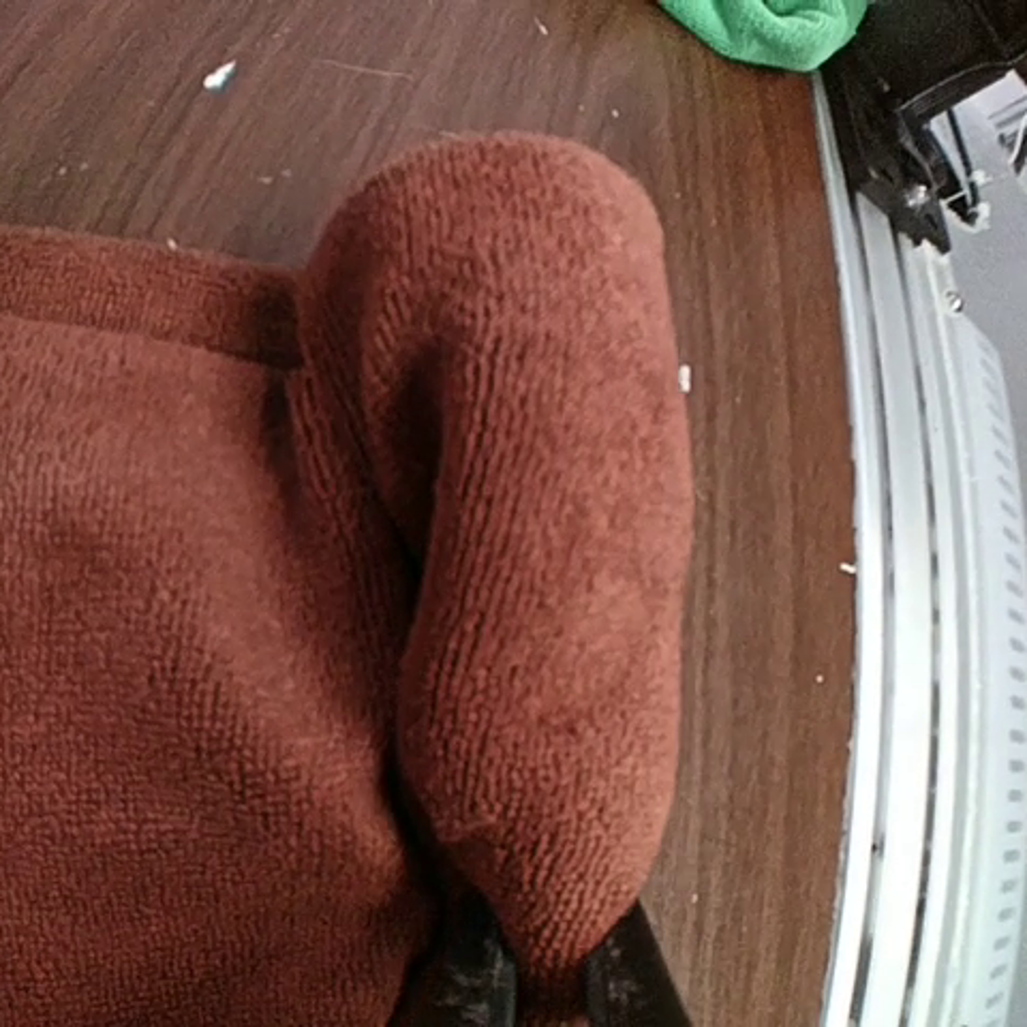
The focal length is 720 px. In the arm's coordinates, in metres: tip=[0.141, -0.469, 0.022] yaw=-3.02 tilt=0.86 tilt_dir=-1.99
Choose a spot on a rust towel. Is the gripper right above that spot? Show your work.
Rust towel: pixel (118, 642)
Going straight down, the gripper lands at: (495, 886)
Offset right in the image ≈ -0.058 m
Offset up in the image ≈ 0.033 m
Image right, in the arm's axes = (cos(yaw), sin(yaw)) = (cos(-3.02), sin(-3.02)) = (-0.993, -0.121)
Image up, in the arm's axes = (-sin(yaw), cos(yaw)) = (0.121, -0.993)
Move = offset right * image right + offset up * image up = -0.058 * (-0.993, -0.121) + 0.033 * (0.121, -0.993) = (0.062, -0.026) m
Target = tip + move = (0.141, -0.469) + (0.062, -0.026) = (0.203, -0.495) m
Length of the move = sqrt(0.062^2 + (-0.026)^2) = 0.067 m
Lined up (within 0.02 m)? 0.067 >= 0.02, so no
